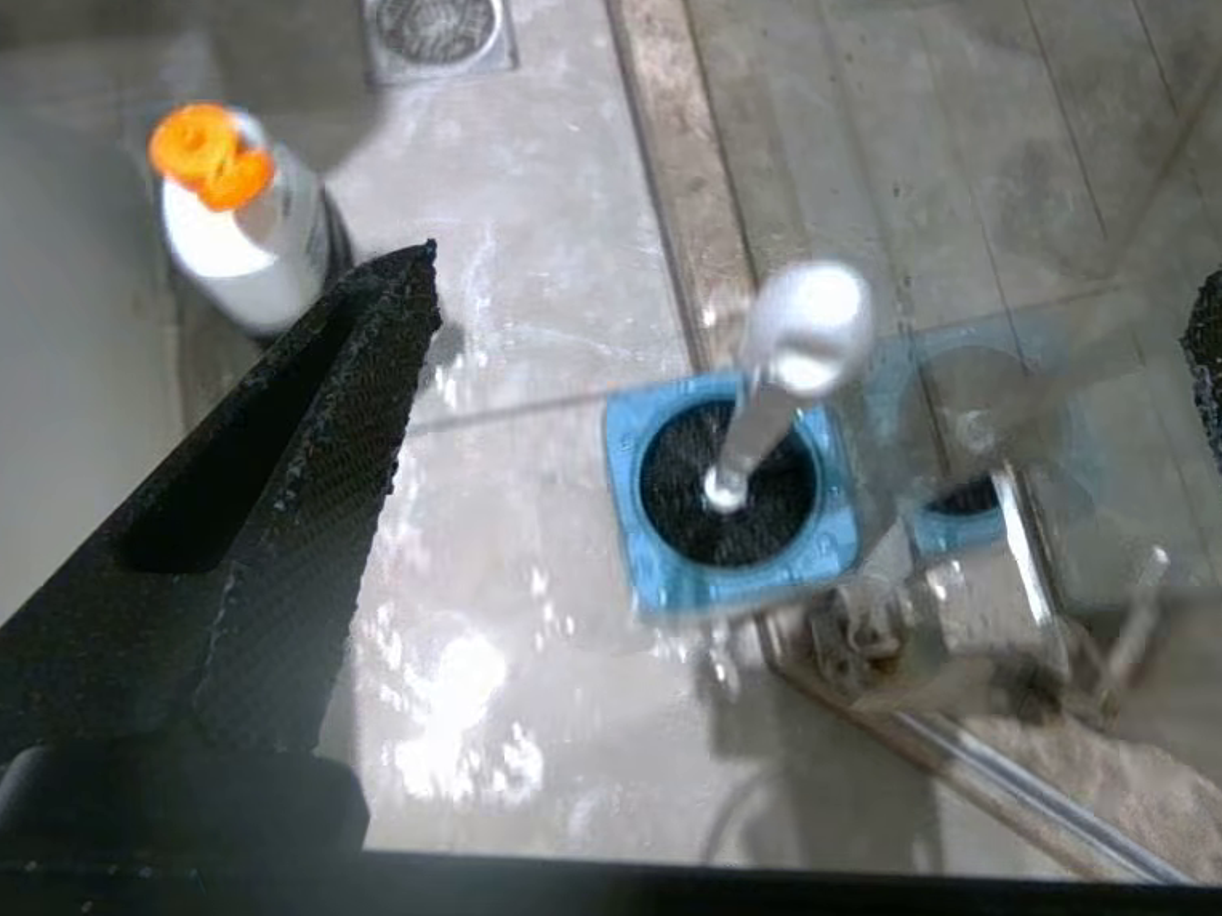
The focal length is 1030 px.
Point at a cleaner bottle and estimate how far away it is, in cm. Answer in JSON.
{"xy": [247, 223], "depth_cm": 39.6}
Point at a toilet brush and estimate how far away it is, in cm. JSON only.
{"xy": [791, 369], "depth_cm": 19.9}
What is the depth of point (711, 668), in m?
0.60
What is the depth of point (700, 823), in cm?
58.0
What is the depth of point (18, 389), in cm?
43.4
